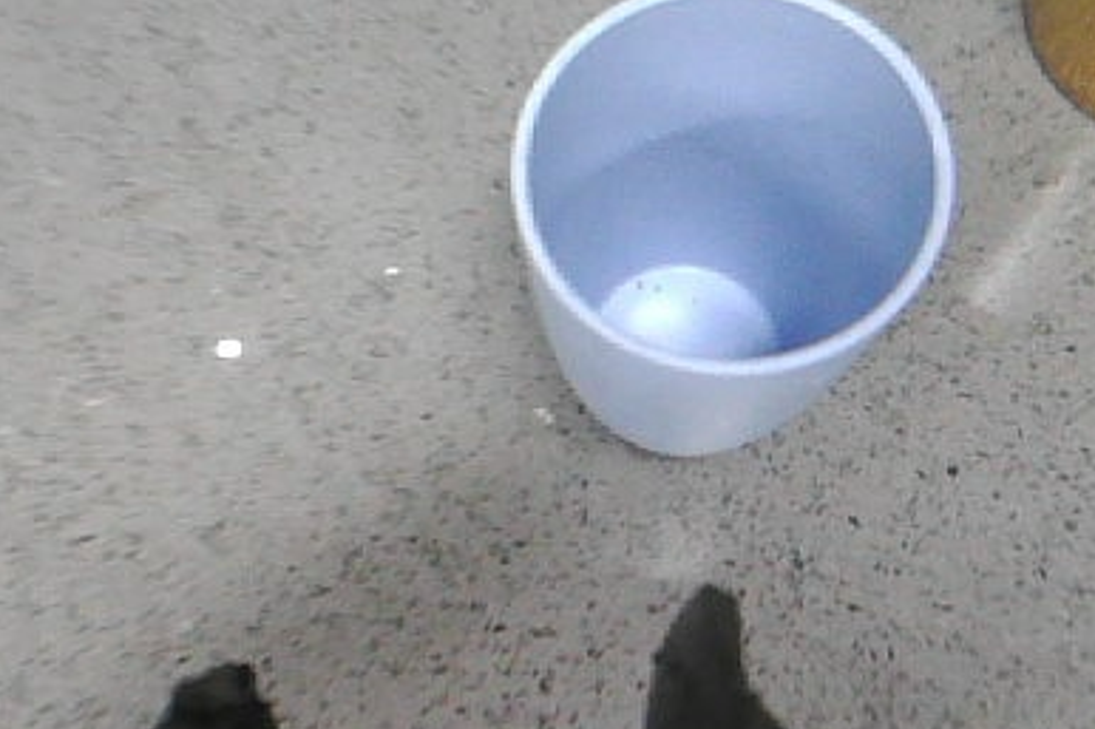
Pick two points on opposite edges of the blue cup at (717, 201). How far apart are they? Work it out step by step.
Real size ≈ 7.7 cm
Edge pixels: (563, 46), (863, 347)
Apparent size = √((863 - 563)² + (347 - 46)²) = 425 px
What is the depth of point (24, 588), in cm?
34.8
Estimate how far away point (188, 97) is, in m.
0.382
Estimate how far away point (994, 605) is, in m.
0.331
